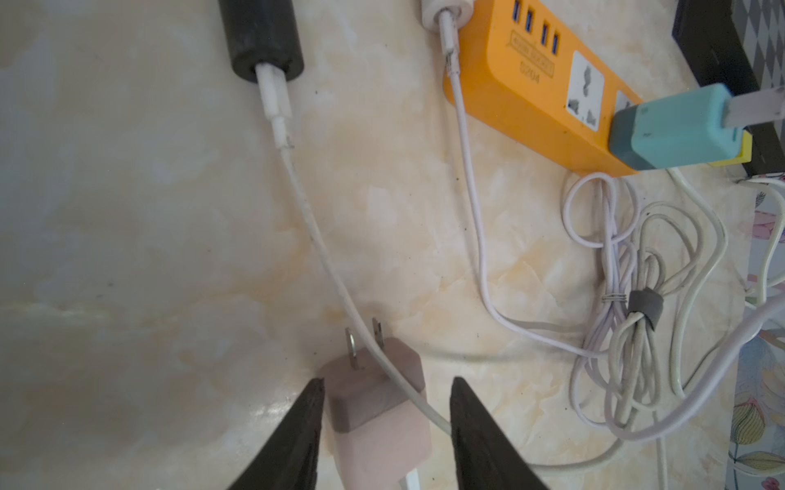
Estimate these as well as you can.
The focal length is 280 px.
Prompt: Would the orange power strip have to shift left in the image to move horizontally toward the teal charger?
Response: no

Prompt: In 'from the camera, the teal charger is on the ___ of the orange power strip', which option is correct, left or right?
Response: right

